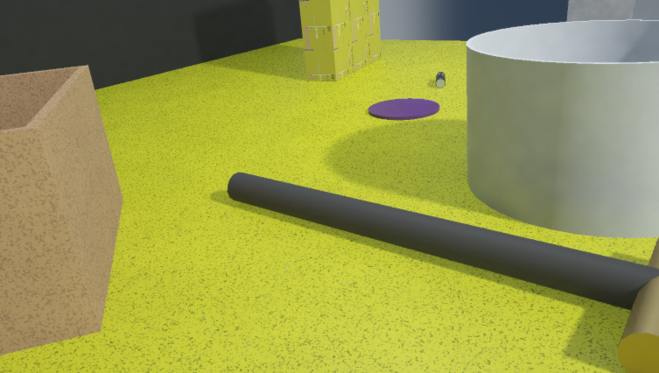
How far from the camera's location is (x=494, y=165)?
1.263ft

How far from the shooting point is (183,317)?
1.007ft

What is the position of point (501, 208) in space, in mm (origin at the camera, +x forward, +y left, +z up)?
(391, -128, -17)

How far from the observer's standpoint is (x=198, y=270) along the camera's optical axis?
0.354 metres

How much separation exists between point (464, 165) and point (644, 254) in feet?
0.615

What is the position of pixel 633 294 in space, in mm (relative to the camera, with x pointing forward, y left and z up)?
(265, -154, -55)

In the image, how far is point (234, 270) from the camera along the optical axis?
34.9 cm

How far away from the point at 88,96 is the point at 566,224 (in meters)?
0.362

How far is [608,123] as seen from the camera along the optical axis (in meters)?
0.319

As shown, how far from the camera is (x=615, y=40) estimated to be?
468mm

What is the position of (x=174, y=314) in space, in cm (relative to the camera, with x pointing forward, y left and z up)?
(31.0, 9.1, -7.5)

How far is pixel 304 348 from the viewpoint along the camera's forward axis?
10.76 inches

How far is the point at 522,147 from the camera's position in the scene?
35.8cm

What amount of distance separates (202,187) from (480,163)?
0.249 meters

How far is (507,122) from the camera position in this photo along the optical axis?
36.2 centimetres

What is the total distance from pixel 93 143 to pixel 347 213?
0.193 metres
